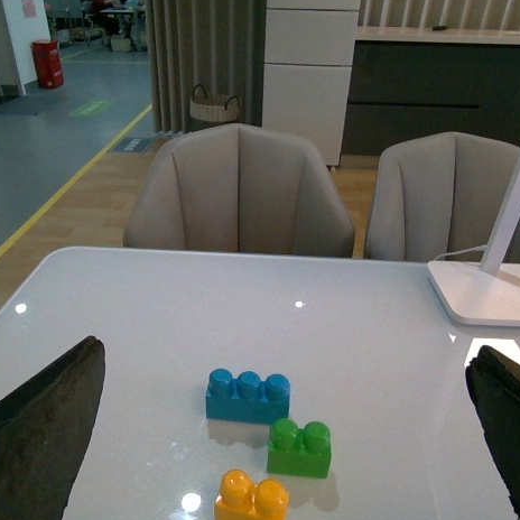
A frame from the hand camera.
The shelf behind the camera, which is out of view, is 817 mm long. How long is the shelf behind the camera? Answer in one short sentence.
The shelf behind the camera is 817 mm long.

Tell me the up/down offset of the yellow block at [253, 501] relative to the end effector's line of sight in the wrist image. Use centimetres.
30 cm down.

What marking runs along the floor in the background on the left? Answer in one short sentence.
A yellow line runs along the floor.

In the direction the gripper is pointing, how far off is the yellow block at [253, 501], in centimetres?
15 cm along the approach axis.

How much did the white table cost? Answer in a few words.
Can't tell from the photo.

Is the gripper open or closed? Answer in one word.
Open

